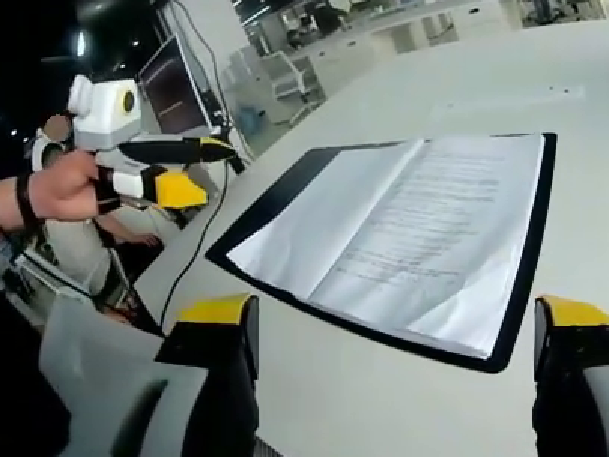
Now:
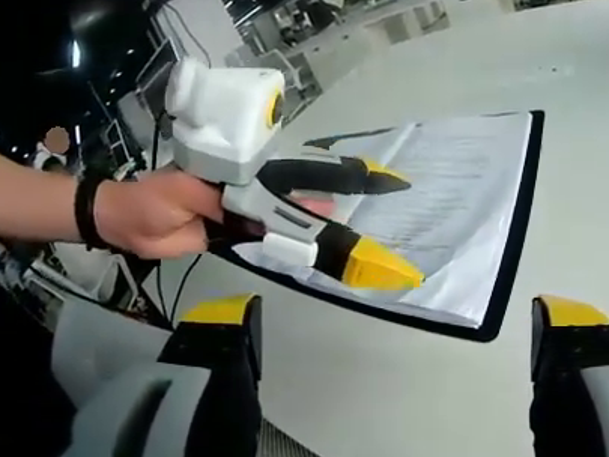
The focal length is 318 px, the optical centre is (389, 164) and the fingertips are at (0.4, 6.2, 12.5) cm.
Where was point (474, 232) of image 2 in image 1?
[484, 258]
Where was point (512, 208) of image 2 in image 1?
[524, 234]
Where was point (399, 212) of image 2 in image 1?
[406, 233]
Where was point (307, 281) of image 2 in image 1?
[308, 300]
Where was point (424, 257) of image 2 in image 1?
[433, 283]
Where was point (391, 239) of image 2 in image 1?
[398, 262]
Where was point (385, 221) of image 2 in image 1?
[392, 242]
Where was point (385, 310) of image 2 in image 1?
[391, 336]
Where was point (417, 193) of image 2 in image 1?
[425, 214]
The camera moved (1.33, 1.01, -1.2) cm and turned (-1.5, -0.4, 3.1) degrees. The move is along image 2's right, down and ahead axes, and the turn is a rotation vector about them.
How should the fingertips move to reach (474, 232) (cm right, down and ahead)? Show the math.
Same point in image 1: (484, 258)
Lens distortion: too large to triangulate
Depth by eye ≈ 27.0 cm
Right of the camera ≈ 7.5 cm
Down from the camera ≈ 6.0 cm
From the fingertips = (right, down, depth) - fingertips = (7.5, 6.0, 27.0) - (0.4, 6.2, 12.5) = (7.1, -0.2, 14.5) cm
Would the fingertips close on that exact spot? no
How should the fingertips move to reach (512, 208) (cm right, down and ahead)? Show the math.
Same point in image 1: (524, 234)
Lens distortion: too large to triangulate
Depth by eye ≈ 27.9 cm
Right of the camera ≈ 11.4 cm
Down from the camera ≈ 4.1 cm
From the fingertips = (right, down, depth) - fingertips = (11.4, 4.1, 27.9) - (0.4, 6.2, 12.5) = (11.0, -2.1, 15.4) cm
Would the fingertips close on that exact spot? no
